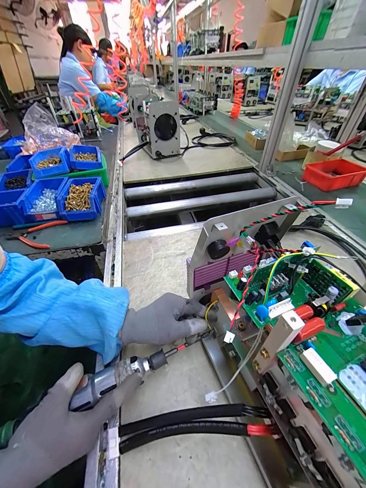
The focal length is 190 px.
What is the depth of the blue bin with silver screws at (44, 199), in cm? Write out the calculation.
Edge pixels: (68, 178), (30, 221)
Real size ≈ 18.4 cm
Size in pixels = √((68 - 30)² + (221 - 178)²) = 57 px
Depth = focal length × real size / size in pixels = 190 × 18.4 / 57 = 61.3 cm
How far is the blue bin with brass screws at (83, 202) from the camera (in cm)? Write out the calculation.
Edge pixels: (56, 198), (105, 198)
Real size ≈ 15.8 cm
Size in pixels = 105 - 56 = 49 px
Depth = focal length × real size / size in pixels = 190 × 15.8 / 49 = 61.3 cm
